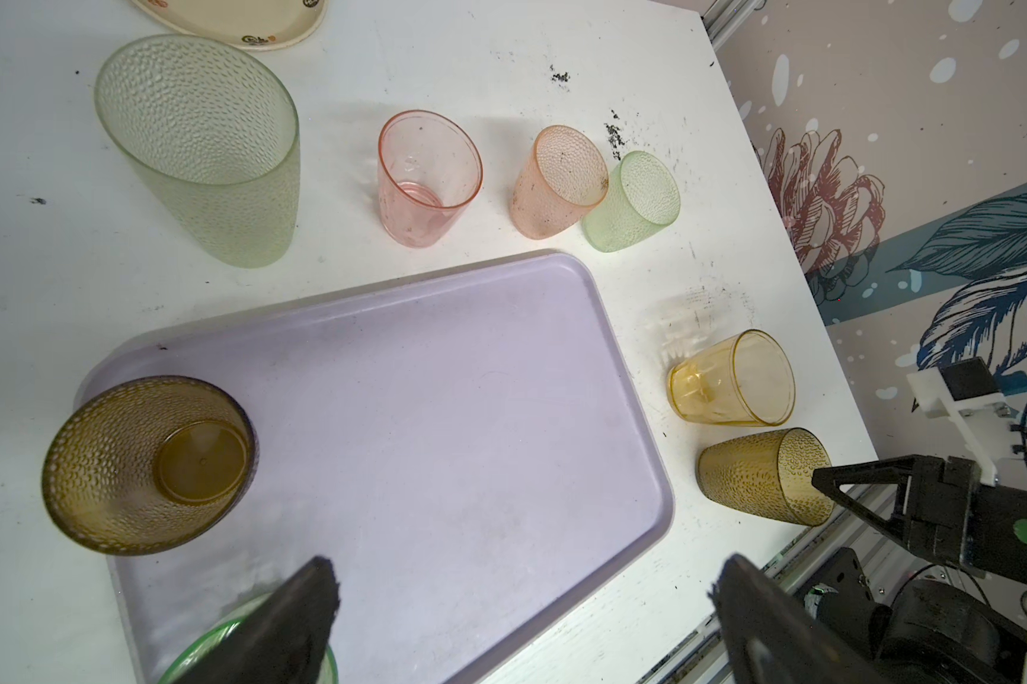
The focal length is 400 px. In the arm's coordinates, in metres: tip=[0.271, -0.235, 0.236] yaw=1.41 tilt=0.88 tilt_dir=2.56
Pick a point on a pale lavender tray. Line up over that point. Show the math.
Pale lavender tray: pixel (462, 465)
Where the gripper would land: (386, 514)
Offset right in the image ~ 0.053 m
Offset up in the image ~ 0.033 m
Image right, in the arm's axes = (cos(yaw), sin(yaw)) = (cos(1.41), sin(1.41)) = (0.160, 0.987)
Image up, in the arm's axes = (-sin(yaw), cos(yaw)) = (-0.987, 0.160)
Move = offset right * image right + offset up * image up = 0.053 * (0.160, 0.987) + 0.033 * (-0.987, 0.160) = (-0.024, 0.058) m
Goal = tip + move = (0.271, -0.235) + (-0.024, 0.058) = (0.247, -0.177) m
Length of the move = sqrt((-0.024)**2 + 0.058**2) = 0.063 m
Lined up already (within 0.02 m)? 0.063 >= 0.02, so no
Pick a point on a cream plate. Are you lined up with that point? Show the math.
Cream plate: pixel (245, 23)
Where the gripper would land: (386, 514)
Offset right in the image ~ -0.148 m
Offset up in the image ~ 0.354 m
Image right, in the arm's axes = (cos(yaw), sin(yaw)) = (cos(1.41), sin(1.41)) = (0.160, 0.987)
Image up, in the arm's axes = (-sin(yaw), cos(yaw)) = (-0.987, 0.160)
Move = offset right * image right + offset up * image up = -0.148 * (0.160, 0.987) + 0.354 * (-0.987, 0.160) = (-0.373, -0.089) m
Goal = tip + move = (0.271, -0.235) + (-0.373, -0.089) = (-0.102, -0.324) m
Length of the move = sqrt((-0.373)**2 + (-0.089)**2) = 0.383 m
Lined up (within 0.02 m)? 0.383 >= 0.02, so no
